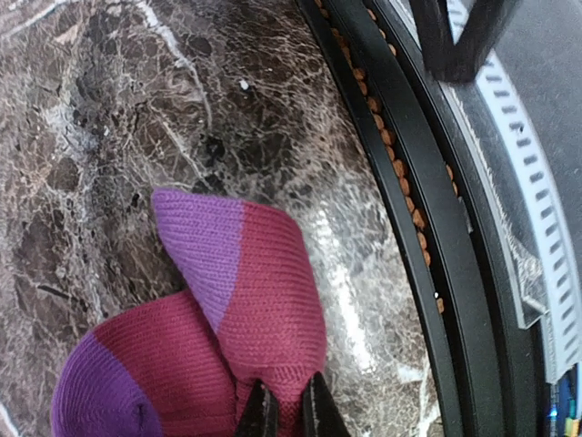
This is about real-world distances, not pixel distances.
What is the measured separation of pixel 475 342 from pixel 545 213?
0.089m

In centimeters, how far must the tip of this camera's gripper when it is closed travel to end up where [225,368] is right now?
2.3

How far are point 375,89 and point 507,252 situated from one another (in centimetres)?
10.6

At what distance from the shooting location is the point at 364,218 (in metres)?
0.125

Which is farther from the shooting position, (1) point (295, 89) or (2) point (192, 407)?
(1) point (295, 89)

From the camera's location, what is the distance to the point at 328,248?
0.397 ft

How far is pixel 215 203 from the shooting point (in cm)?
8.5

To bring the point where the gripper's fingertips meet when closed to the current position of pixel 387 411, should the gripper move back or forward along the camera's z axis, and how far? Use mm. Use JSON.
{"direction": "forward", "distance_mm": 20}

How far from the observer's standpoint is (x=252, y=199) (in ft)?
0.394

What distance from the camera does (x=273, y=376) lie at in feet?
0.256

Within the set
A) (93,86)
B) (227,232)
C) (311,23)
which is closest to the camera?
(227,232)

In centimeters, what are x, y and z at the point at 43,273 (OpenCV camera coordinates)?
(-10.0, 2.2, 10.2)

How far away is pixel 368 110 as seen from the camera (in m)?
0.134

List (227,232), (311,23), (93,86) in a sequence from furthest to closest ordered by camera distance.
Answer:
(311,23), (93,86), (227,232)

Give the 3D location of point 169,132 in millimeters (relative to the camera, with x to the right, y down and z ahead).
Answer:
(-47, -36, 120)

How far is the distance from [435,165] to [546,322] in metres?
0.117

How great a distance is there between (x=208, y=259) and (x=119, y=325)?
0.044m

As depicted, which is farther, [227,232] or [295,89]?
[295,89]

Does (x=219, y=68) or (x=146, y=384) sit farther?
(x=219, y=68)

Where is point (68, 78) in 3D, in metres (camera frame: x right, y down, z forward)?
(-0.105, -0.069, 0.117)

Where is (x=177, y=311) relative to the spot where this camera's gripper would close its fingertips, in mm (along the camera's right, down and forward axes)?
(-38, -23, 6)

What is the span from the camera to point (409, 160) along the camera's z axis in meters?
0.133

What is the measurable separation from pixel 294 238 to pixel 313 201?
0.036 meters

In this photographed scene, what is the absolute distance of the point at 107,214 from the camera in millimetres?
111

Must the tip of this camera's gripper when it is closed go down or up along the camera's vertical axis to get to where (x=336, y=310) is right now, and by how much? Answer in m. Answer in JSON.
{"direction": "up", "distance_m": 0.019}

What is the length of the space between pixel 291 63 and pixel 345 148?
0.159ft

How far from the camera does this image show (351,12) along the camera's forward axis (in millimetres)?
145
